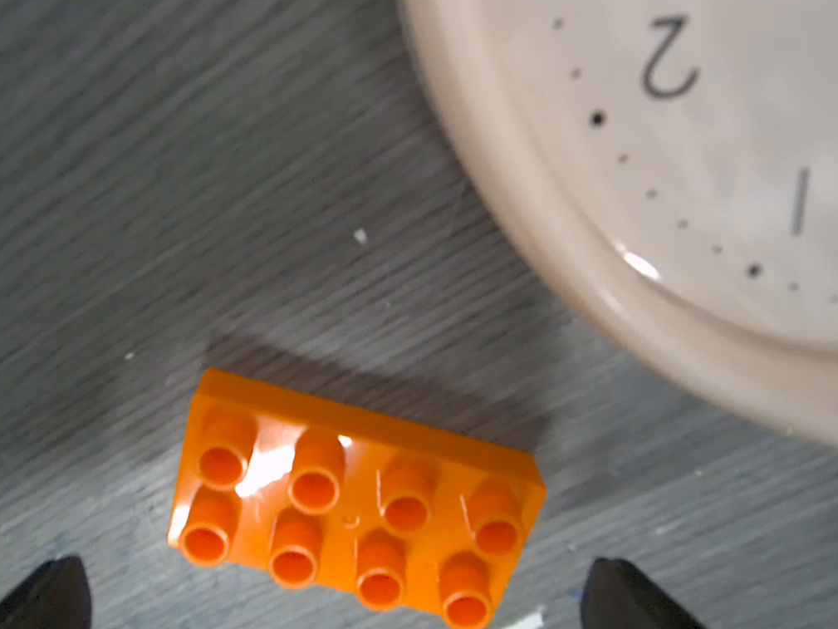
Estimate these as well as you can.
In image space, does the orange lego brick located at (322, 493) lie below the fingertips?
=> no
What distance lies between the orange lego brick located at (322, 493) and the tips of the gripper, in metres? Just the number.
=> 0.015
